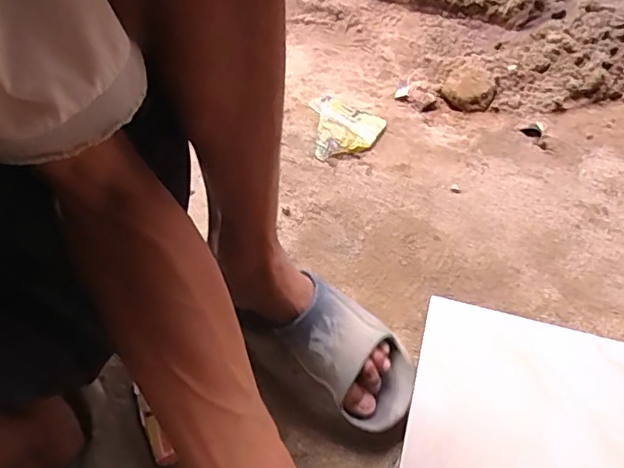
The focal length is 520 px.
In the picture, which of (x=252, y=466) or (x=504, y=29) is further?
(x=504, y=29)

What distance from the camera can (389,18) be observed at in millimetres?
1008

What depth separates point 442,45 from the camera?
0.950 metres

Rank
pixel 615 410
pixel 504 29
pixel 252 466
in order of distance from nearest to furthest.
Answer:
1. pixel 252 466
2. pixel 615 410
3. pixel 504 29

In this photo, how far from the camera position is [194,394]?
0.984ft

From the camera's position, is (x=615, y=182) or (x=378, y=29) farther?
(x=378, y=29)

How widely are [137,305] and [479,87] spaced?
0.699 metres

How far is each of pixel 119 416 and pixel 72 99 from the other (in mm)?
420

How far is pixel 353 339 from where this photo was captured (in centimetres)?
54.6

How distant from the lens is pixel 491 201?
72.8cm

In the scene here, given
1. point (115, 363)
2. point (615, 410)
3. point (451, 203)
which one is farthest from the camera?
point (451, 203)

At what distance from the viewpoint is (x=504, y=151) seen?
788 millimetres

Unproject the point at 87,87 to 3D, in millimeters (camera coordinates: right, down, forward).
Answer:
(-110, -72, 260)

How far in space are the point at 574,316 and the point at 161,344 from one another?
524mm

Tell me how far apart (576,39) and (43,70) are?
34.32 inches

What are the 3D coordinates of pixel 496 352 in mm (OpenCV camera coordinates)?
(189, 121, 518)

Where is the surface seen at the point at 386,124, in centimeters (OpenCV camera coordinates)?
(12.1, -17.7, 82.8)

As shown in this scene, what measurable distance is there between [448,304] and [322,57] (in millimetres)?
595

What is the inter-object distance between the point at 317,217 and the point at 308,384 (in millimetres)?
250

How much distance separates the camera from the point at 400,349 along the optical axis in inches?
22.59

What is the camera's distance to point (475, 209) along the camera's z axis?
2.356ft

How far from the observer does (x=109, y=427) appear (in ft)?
1.848
